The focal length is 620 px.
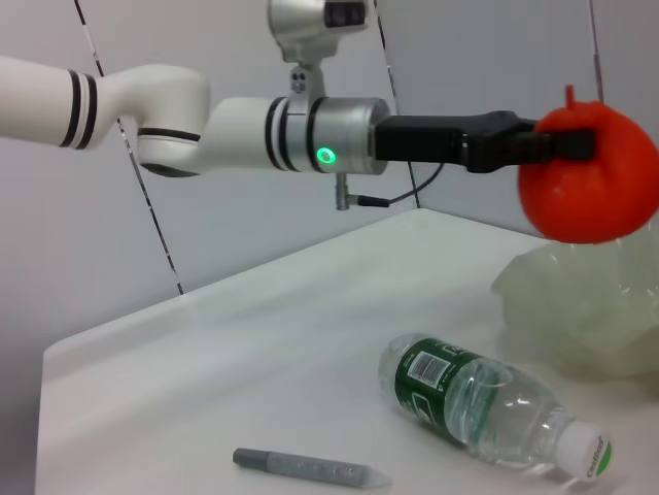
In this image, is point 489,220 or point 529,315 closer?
point 529,315

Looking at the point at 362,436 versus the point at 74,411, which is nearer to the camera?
the point at 362,436

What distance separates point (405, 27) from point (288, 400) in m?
0.573

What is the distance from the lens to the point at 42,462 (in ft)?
1.853

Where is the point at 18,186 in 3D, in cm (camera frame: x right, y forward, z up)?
(-41.4, 81.8, 8.2)

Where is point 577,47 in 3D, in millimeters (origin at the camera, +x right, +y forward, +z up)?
(238, 624, 199)

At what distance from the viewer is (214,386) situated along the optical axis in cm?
61.9

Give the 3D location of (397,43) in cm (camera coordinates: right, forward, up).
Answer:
(9.0, 92.1, 30.1)

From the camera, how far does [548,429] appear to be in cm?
37.4

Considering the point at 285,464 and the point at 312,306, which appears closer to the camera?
the point at 285,464

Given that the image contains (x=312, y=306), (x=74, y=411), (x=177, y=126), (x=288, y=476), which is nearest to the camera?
(x=288, y=476)

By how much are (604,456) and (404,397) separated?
0.476 ft

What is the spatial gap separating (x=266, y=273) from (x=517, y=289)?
17.67 inches

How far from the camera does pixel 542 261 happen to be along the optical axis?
0.581m

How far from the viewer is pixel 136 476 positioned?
508 millimetres

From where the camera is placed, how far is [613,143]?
0.396 metres

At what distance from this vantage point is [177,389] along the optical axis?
63.3cm

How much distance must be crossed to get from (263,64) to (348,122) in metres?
0.469

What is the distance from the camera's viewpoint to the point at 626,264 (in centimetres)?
58.5

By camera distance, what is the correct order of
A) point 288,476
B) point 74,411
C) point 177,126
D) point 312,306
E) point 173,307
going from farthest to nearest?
point 173,307 → point 312,306 → point 74,411 → point 177,126 → point 288,476

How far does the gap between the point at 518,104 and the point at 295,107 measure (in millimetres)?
348

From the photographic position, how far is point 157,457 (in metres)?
0.527

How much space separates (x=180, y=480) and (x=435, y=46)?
62.4cm
